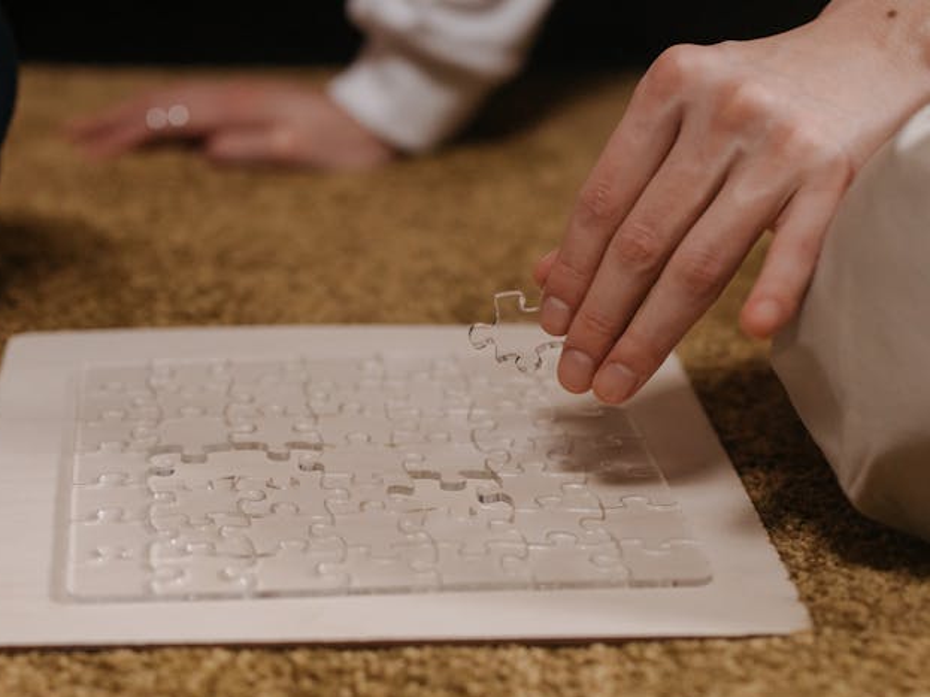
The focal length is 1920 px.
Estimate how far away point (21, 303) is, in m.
0.602
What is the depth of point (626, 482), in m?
0.487
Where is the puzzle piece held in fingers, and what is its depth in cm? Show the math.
Position in the image: (512, 342)
Endpoints: (494, 294), (541, 366)
Size in pixels = √((541 - 494)² + (366 - 294)²) = 86 px
Physical size ≈ 2.5 cm
Distance = focal length × physical size / size in pixels = 1920 × 2.5 / 86 = 55.8 cm
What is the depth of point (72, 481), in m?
0.484
